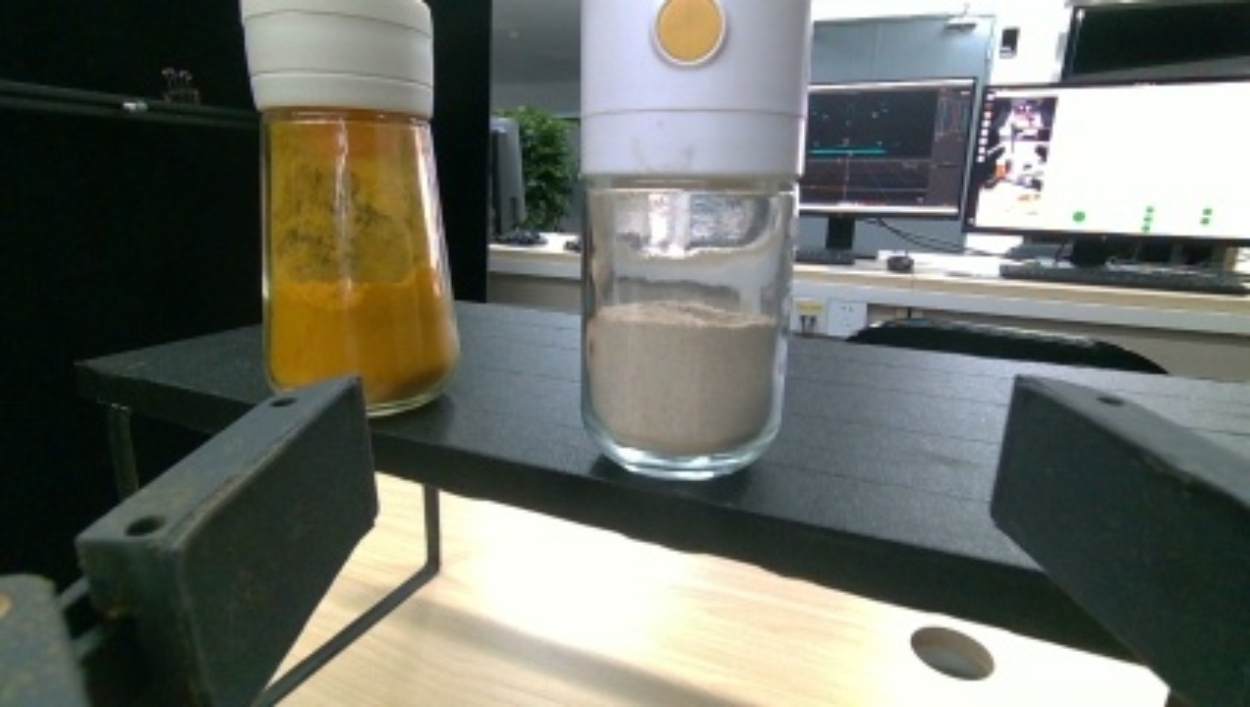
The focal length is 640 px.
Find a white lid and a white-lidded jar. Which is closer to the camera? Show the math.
White lid: pixel (340, 51), depth: about 20.6 cm
White-lidded jar: pixel (697, 66), depth: about 15.3 cm
Depths: 15.3 < 20.6
Closer: white-lidded jar
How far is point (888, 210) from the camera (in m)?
1.730
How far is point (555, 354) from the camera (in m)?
0.308
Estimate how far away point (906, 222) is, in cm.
183.2
